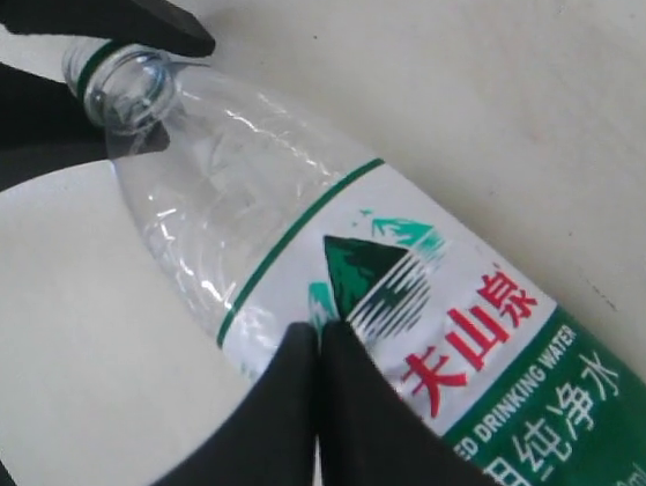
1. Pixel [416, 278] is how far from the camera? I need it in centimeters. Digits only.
12.2
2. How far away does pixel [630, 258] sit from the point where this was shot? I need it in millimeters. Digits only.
144
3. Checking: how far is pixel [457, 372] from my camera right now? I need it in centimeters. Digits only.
11.3
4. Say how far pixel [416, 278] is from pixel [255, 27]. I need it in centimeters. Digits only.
11.0
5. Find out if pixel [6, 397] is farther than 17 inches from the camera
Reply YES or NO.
NO
